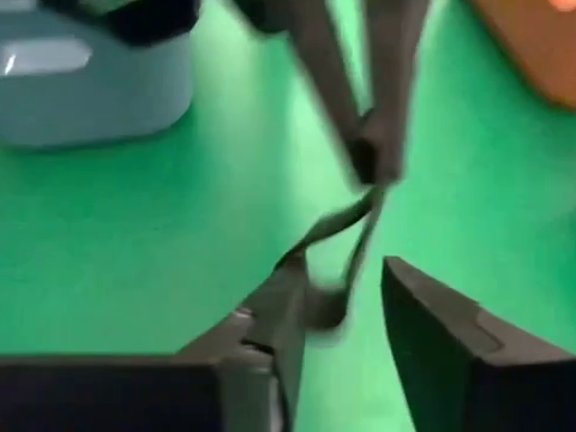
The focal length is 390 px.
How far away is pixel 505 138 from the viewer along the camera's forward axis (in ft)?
1.044

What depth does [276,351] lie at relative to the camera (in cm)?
6.1

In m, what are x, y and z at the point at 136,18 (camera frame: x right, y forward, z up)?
(-0.060, 0.154, 0.078)

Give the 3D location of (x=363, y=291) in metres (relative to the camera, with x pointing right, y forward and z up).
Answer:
(0.048, 0.247, -0.048)

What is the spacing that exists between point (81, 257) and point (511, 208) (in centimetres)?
30.3

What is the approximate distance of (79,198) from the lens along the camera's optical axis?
10.95 inches

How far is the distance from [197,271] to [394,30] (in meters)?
0.199

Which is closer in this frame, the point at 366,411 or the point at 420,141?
the point at 366,411

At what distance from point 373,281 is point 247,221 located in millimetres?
94

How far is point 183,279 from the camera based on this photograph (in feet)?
0.815

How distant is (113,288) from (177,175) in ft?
0.299

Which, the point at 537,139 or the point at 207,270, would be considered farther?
the point at 537,139

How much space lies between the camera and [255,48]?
0.369m

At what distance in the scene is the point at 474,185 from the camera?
0.292 m

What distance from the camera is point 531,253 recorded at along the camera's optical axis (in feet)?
0.863

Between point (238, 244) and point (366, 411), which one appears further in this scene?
point (238, 244)

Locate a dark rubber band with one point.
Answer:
(343, 245)

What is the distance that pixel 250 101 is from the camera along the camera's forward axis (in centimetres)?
33.2
